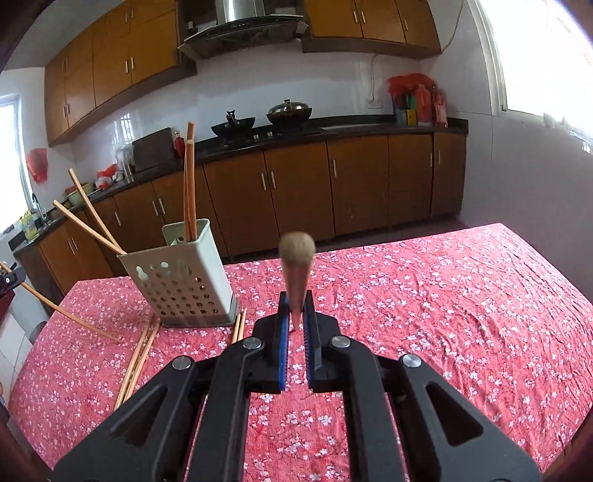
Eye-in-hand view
Q1. Which is further into the scene, the spot at <386, 280> or the spot at <469, 317>?
A1. It would be the spot at <386, 280>.

Q2. Which is further into the scene, the spot at <328, 205> or the spot at <107, 313>?
A2. It would be the spot at <328, 205>.

Q3. How far is the spot at <423, 122> from me, looking through this camera? Measure in feet.
A3. Somewhere near 4.7 feet.

Q4. Determine whether the spot at <472, 166> is located at a distance greater than 3 feet from the camera. (Y/N)
A4. Y

Q5. I'm checking: the spot at <262, 88> further than 10 feet from the camera? (Y/N)
A5. N

